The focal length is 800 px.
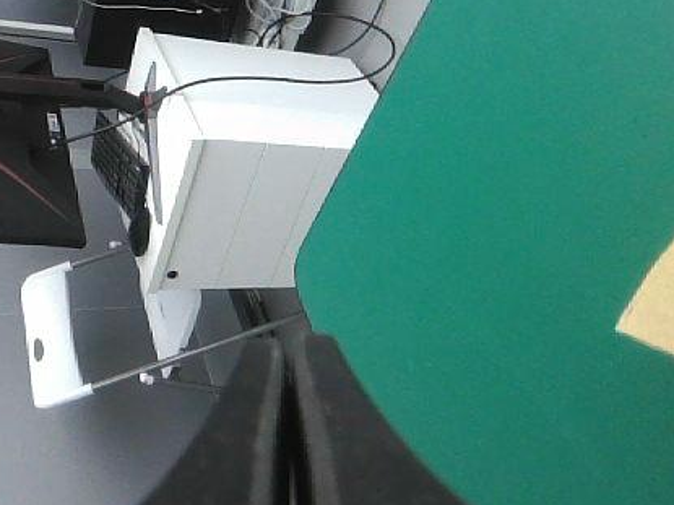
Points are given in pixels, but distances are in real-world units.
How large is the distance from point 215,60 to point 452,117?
142.9 cm

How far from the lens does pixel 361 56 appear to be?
84.86 inches

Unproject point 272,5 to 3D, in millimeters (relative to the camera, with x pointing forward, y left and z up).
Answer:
(2229, 183, 702)

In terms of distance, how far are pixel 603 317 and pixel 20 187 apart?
4.706 feet

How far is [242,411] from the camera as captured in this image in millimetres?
94

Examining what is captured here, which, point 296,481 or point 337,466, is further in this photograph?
point 296,481

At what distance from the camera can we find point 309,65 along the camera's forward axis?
202.9cm

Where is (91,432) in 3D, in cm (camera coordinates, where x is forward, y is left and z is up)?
(233.0, 70.8, -51.9)

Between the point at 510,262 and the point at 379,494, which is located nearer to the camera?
the point at 379,494

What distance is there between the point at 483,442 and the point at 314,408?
1.450 ft

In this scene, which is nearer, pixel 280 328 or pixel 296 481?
pixel 296 481

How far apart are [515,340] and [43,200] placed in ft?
4.401

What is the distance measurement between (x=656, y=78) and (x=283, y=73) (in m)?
1.608

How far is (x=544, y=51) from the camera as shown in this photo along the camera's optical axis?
462 mm

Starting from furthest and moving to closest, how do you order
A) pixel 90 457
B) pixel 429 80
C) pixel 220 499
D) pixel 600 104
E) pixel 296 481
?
pixel 90 457 → pixel 429 80 → pixel 600 104 → pixel 296 481 → pixel 220 499

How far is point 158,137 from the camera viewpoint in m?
1.741

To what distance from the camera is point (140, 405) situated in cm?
244.6

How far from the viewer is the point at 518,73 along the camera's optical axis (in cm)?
48.1

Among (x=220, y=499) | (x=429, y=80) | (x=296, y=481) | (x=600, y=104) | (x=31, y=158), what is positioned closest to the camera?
(x=220, y=499)

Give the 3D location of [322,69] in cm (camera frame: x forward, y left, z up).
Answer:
(203.8, 3.7, 47.3)

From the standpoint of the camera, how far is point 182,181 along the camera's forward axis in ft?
5.282

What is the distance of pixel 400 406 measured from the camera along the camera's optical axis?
0.593 metres

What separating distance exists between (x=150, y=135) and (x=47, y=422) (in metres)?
1.014
